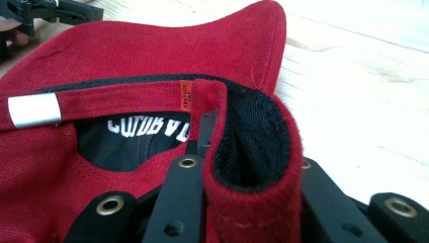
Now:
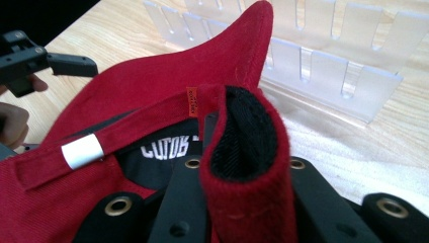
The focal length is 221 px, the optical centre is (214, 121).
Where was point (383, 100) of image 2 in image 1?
out of view
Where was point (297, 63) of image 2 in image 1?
out of view
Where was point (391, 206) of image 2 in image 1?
on the gripper
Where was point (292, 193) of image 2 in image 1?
on the gripper
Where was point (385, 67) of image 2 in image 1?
out of view
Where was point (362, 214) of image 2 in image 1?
on the gripper
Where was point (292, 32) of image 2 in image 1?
out of view
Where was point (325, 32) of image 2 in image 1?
out of view
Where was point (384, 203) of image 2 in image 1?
on the gripper
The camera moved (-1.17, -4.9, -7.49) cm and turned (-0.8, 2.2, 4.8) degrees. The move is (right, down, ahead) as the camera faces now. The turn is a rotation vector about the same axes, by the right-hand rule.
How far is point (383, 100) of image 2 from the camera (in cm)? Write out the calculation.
In image 1: out of view, so can't triangulate
Depth ≈ 17.5 cm
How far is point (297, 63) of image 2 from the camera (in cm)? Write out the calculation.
In image 1: out of view, so can't triangulate
Depth ≈ 20.2 cm
